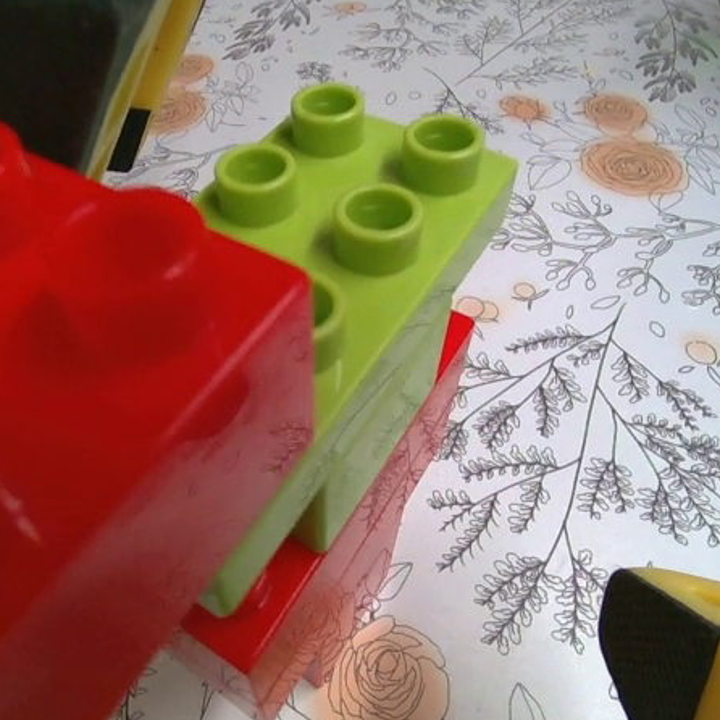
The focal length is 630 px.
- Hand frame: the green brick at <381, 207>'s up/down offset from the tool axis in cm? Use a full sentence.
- In the gripper's frame, the green brick at <381, 207> sits relative to its pointing line, up or down, at 5.8 centimetres up.
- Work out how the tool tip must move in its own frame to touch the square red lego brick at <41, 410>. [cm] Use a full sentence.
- To touch the square red lego brick at <41, 410>, the robot must shift its gripper 1.6 centimetres to the left, 5.3 centimetres up and 3.6 centimetres back.
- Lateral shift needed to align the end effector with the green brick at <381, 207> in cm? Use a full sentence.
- To line the gripper up with the green brick at <381, 207>, it needs to move 0.9 centimetres to the right.
